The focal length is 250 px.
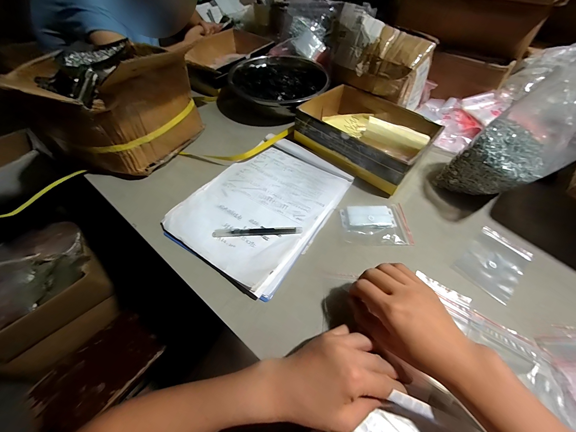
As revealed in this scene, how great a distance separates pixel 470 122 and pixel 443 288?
1.331ft

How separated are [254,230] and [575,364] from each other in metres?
0.446

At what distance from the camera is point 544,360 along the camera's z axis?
30.7cm

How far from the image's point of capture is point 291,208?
0.433 meters

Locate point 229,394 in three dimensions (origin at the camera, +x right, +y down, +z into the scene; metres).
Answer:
(-0.063, 0.192, 0.264)

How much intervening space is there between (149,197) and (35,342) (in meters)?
0.537

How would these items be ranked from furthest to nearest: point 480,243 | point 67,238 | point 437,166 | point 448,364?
point 67,238 > point 437,166 > point 480,243 > point 448,364

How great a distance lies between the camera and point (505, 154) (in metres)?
0.386

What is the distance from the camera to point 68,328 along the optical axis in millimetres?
682

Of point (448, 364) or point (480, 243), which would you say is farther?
point (480, 243)

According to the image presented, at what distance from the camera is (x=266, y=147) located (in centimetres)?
51.3

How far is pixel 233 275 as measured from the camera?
1.151 ft

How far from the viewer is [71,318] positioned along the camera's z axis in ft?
2.091

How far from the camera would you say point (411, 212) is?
1.430ft

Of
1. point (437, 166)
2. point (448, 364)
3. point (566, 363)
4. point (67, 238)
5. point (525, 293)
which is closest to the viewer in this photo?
point (448, 364)

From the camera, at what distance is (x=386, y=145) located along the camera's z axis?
45.3cm

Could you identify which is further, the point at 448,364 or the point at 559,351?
the point at 559,351

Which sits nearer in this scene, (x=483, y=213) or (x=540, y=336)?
(x=540, y=336)

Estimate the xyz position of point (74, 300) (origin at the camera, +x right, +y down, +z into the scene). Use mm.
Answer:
(-529, 208, 609)

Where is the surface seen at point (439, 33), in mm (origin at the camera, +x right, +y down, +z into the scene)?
(348, -420, 566)

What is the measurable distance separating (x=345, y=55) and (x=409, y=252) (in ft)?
1.459

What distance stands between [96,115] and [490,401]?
1.907 feet
